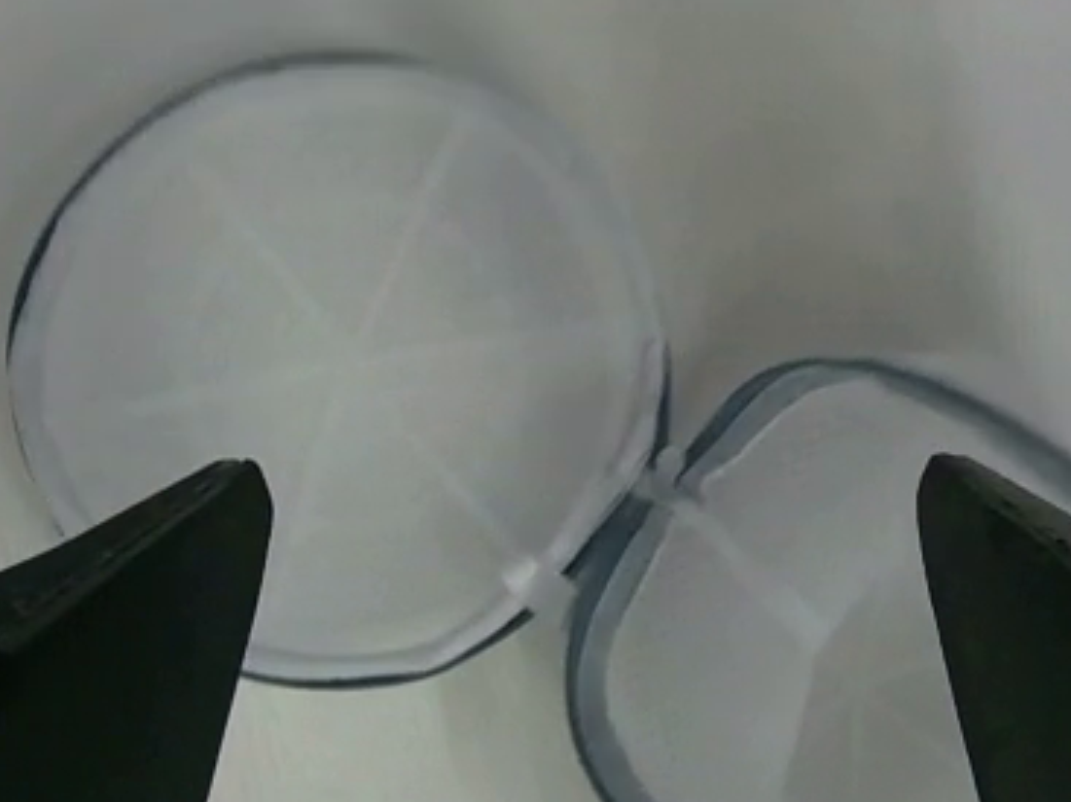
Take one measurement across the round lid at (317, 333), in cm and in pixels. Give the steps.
Real span ~ 16.3 cm
Opposite edges: (96, 164), (584, 539)
Apparent span = sqrt((584 - 96)**2 + (539 - 164)**2) = 615 px
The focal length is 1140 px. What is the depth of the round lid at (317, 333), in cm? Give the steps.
Distance from the camera = focal length * real span / apparent span = 1140 * 16.3 / 615 = 30.2 cm
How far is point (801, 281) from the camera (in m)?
0.349
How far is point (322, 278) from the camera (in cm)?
30.2
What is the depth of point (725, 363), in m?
0.342
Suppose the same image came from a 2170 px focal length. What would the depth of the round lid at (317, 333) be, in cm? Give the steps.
Distance from the camera = focal length * real span / apparent span = 2170 * 16.3 / 615 = 57.5 cm
